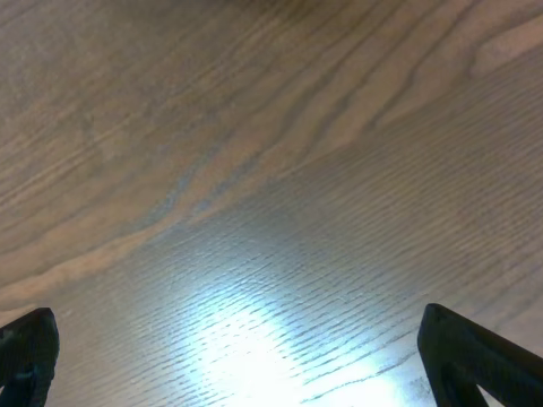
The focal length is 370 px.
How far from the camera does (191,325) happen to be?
0.912 feet

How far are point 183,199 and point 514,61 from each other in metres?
0.24

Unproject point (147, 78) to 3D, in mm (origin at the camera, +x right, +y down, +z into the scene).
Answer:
(-87, -88, 250)

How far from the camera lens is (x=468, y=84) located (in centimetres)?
25.3

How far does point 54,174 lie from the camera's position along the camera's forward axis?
0.26m

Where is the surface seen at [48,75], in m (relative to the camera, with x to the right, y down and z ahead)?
(-0.161, -0.093, 0.249)

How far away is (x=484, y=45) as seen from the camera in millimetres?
250

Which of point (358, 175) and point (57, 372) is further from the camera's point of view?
point (57, 372)

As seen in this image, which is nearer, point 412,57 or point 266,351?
point 412,57

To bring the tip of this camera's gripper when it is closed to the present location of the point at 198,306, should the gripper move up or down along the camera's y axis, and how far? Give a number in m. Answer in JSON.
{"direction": "down", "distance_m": 0.044}

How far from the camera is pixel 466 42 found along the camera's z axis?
249mm

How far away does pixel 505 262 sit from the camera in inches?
10.67

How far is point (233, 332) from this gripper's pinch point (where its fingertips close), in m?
0.20

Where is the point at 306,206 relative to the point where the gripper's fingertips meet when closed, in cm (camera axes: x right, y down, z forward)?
(3.3, -3.2, 17.0)

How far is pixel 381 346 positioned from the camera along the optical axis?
28.0cm

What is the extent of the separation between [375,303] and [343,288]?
0.03m

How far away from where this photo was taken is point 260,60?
24.9 centimetres

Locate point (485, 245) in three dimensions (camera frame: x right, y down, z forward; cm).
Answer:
(14.8, 2.9, 26.9)

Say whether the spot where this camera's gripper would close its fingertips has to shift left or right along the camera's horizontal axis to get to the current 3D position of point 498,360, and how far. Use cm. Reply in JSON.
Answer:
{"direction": "right", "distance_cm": 5.2}

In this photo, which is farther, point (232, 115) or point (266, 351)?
point (266, 351)

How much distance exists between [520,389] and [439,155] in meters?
0.21

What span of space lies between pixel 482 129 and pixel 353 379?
0.20 meters

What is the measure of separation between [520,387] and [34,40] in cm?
31.5

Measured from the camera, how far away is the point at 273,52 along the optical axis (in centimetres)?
24.9

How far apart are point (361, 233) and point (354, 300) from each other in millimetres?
50
